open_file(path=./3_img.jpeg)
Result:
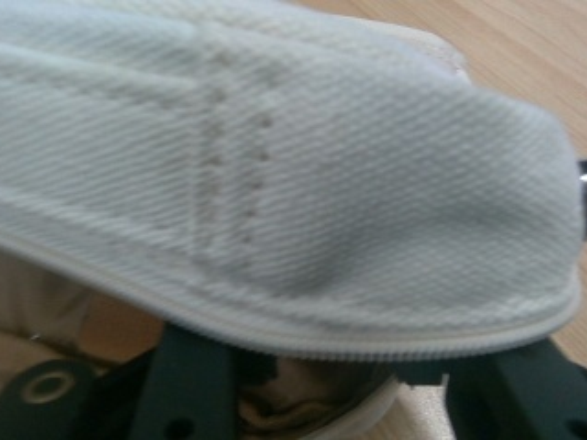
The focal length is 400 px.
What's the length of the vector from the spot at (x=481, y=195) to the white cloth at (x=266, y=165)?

1.2 inches.

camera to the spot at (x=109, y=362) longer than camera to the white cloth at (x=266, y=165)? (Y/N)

Y.

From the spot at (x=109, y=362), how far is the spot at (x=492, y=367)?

3.2 inches.

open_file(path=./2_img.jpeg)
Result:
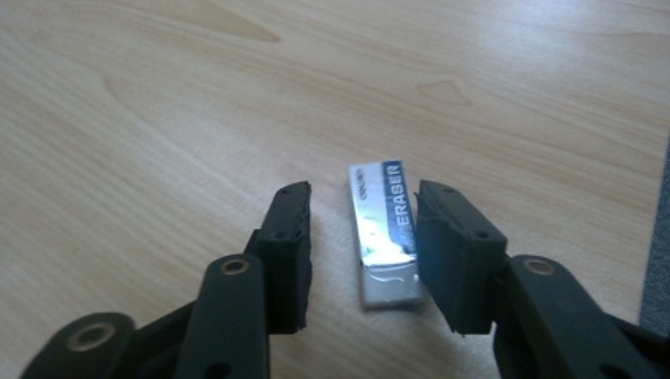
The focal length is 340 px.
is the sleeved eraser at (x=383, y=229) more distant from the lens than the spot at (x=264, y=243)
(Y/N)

Y.

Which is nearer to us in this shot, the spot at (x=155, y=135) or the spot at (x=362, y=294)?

The spot at (x=362, y=294).

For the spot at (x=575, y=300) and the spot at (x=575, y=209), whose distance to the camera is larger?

The spot at (x=575, y=209).

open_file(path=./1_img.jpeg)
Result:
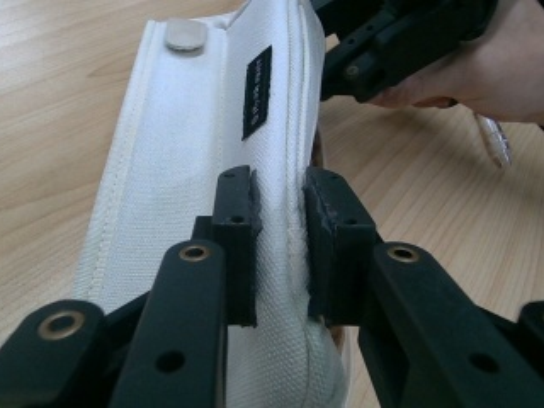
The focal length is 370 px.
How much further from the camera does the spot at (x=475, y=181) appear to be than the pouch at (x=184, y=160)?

2.9 inches.

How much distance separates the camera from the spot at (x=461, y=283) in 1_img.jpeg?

8.4 inches.

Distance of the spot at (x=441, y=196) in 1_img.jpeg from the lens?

9.7 inches.

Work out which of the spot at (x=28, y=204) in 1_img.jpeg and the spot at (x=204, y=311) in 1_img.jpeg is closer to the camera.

The spot at (x=204, y=311) in 1_img.jpeg.

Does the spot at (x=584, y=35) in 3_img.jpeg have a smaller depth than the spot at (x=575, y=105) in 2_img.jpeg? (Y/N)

N.

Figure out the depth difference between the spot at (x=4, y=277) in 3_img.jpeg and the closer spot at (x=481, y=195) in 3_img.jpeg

2.0 inches.

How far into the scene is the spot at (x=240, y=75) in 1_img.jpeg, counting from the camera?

7.7 inches.

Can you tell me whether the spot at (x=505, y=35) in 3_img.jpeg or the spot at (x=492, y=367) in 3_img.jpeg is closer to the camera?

The spot at (x=492, y=367) in 3_img.jpeg.

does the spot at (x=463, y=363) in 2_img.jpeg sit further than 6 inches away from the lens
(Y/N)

N.

